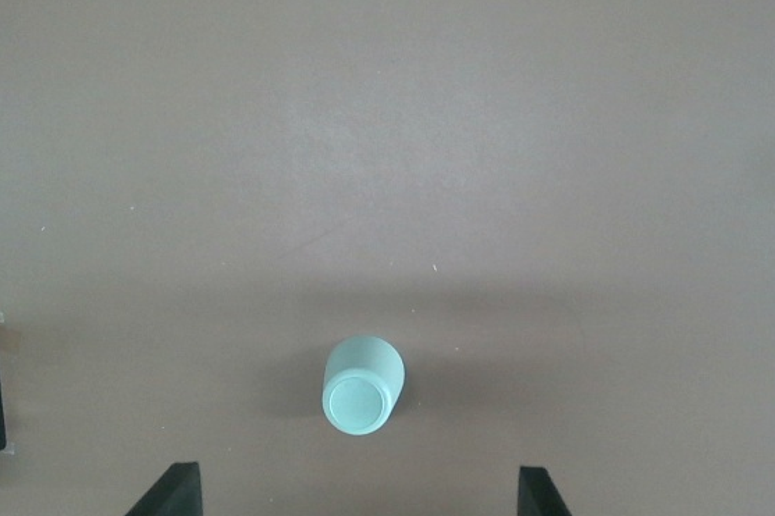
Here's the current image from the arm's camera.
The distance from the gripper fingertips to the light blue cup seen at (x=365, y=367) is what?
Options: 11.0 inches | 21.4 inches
11.0 inches
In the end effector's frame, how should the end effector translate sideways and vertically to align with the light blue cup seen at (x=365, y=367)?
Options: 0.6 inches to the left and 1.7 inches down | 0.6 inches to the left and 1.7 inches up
0.6 inches to the left and 1.7 inches down
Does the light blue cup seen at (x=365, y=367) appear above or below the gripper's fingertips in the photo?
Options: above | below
above
